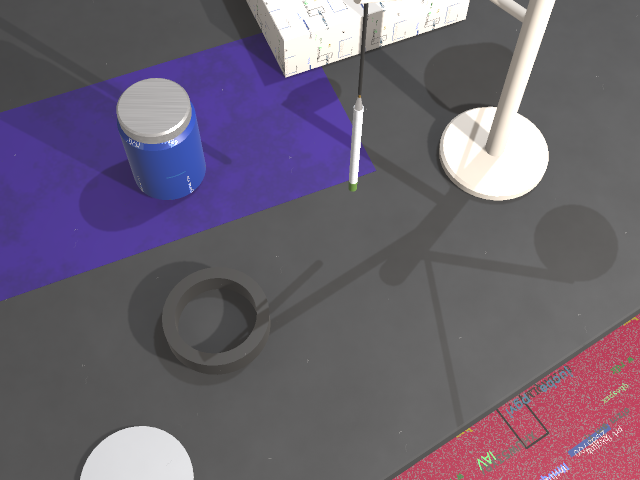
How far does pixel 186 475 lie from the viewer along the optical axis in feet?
2.458

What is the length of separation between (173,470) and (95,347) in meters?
0.142

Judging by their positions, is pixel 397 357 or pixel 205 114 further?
pixel 205 114

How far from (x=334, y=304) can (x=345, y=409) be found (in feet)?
0.343

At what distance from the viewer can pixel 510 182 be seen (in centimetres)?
88.4

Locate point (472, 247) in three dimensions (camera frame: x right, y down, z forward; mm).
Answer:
(152, 7, 863)

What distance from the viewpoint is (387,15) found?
94.4 centimetres

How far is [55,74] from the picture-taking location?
0.965 meters

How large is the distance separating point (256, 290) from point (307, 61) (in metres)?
0.287

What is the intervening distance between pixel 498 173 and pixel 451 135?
0.065 m

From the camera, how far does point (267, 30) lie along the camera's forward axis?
3.171 ft

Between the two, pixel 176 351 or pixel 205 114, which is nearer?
pixel 176 351

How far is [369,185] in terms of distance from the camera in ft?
2.944

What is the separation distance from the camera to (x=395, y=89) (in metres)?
0.958

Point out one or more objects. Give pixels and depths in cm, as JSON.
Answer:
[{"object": "pen", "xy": [355, 144], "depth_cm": 72.2}]

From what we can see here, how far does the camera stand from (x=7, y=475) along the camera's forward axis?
29.61 inches

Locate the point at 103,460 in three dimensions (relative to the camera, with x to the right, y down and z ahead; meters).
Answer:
(-0.189, 0.193, 0.755)
